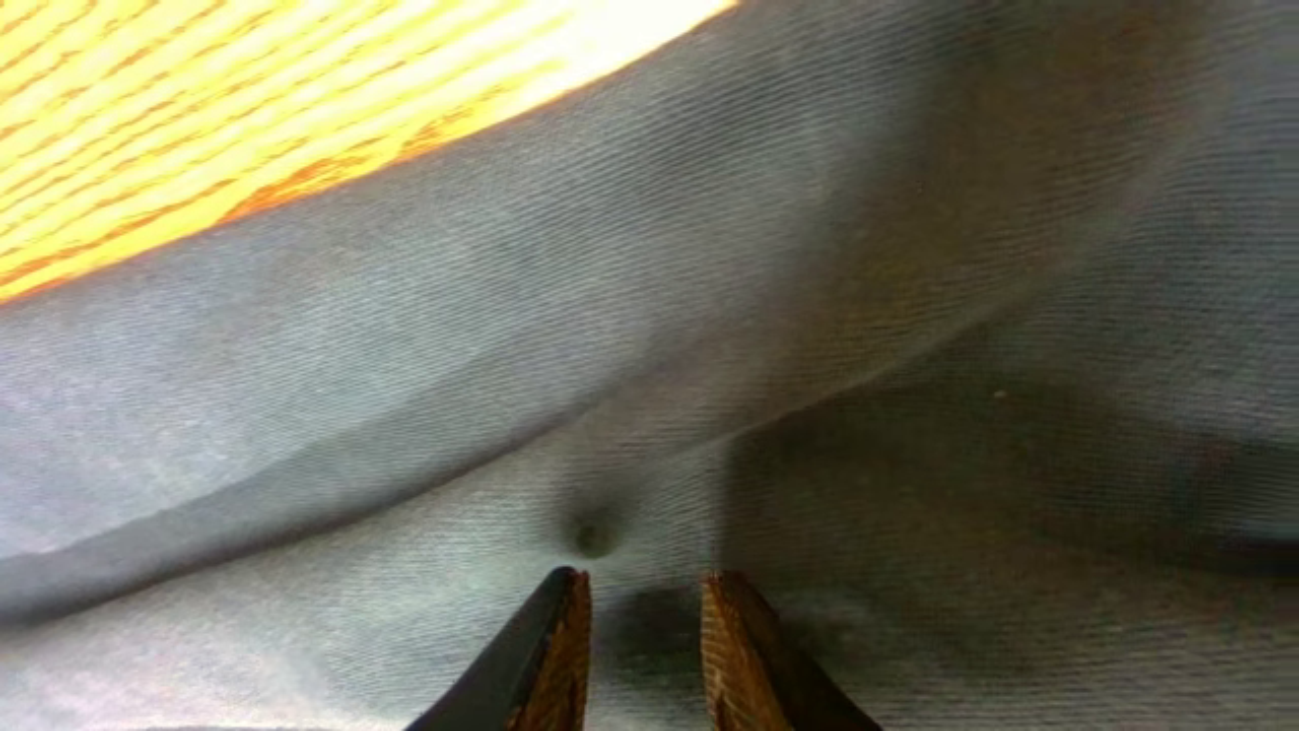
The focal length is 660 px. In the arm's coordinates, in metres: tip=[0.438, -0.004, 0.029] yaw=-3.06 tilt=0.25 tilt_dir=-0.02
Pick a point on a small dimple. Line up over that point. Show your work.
Small dimple: pixel (593, 535)
Going straight down, the gripper lands at: (660, 553)
Offset right in the image ≈ -0.012 m
Offset up in the image ≈ 0.001 m
Image right, in the arm's axes = (cos(yaw), sin(yaw)) = (cos(-3.06), sin(-3.06)) = (-0.997, -0.082)
Image up, in the arm's axes = (-sin(yaw), cos(yaw)) = (0.082, -0.997)
Move = offset right × image right + offset up × image up = -0.012 × (-0.997, -0.082) + 0.001 × (0.082, -0.997) = (0.012, 0.000) m
New position = tip + move = (0.438, -0.004) + (0.012, 0.000) = (0.450, -0.004) m
Length of the move = √(0.012² + 0.000²) = 0.012 m
Already lined up (within 0.02 m)? 0.012 < 0.02, so yes
